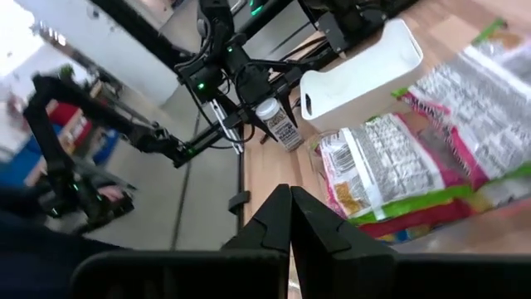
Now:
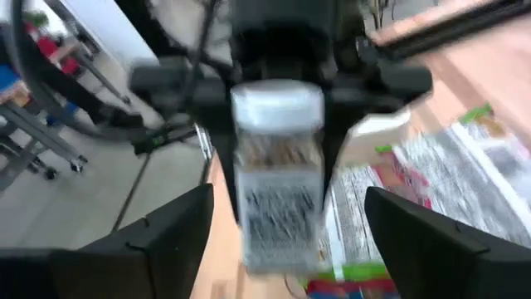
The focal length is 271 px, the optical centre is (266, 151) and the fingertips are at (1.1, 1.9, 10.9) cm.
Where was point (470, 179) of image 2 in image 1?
[491, 95]
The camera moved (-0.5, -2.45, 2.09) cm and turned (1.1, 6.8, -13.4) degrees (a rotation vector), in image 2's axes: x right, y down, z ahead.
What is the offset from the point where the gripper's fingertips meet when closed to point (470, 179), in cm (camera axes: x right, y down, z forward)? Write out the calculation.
Match in image 1: (491, 95)
Lens distortion: small
Without the rotation = (491, 95) rotated by (-1.1, -6.8, 13.4) degrees = (447, 150)
Parallax in y = 150 − 179 = -29 px
Pixels from centre = 150 − 151 = -1 px
Depth = (focal length × move down − pixels from centre × move ahead) ÷ parallax = (271 × (-2.45) − (-1) × 2.09) ÷ (-29) = (-663.95 − (-2.09)) ÷ (-29) = -661.86 ÷ (-29) = 22.8 cm
Right of the camera ≈ 17.4 cm
Down from the camera ≈ 2.4 cm
From the fingertips = (right, down, depth) − fingertips = (17.4, 2.4, 22.8) − (1.1, 1.9, 10.9) = (16.3, 0.5, 11.9) cm
Between the fingers? no
